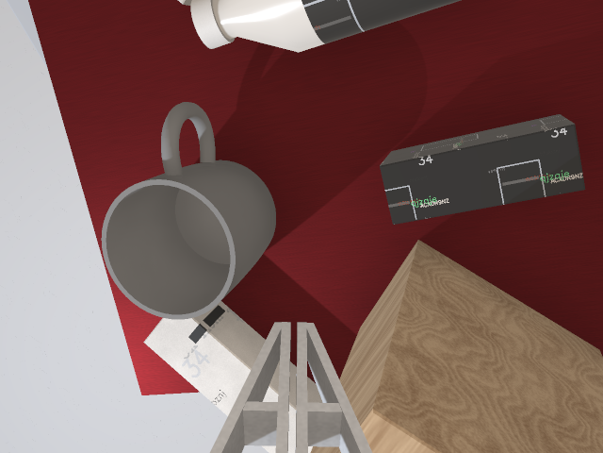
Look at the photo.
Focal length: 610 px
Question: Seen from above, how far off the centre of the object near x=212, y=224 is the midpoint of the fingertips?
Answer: 0.147 metres

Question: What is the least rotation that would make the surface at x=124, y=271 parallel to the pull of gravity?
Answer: 0°

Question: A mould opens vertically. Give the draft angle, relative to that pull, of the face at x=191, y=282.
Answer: 2°

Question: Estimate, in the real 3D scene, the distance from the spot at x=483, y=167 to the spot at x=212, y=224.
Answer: 0.193 metres

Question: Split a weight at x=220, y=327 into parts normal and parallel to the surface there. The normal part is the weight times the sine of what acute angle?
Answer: 0°

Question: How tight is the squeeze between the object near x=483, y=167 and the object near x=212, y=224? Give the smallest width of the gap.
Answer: 0.082 metres

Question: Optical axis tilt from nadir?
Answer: 21°

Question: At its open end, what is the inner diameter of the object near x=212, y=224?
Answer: 0.077 metres

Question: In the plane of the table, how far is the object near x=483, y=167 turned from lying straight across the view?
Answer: 15°

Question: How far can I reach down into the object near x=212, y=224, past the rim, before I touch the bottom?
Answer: 0.083 metres

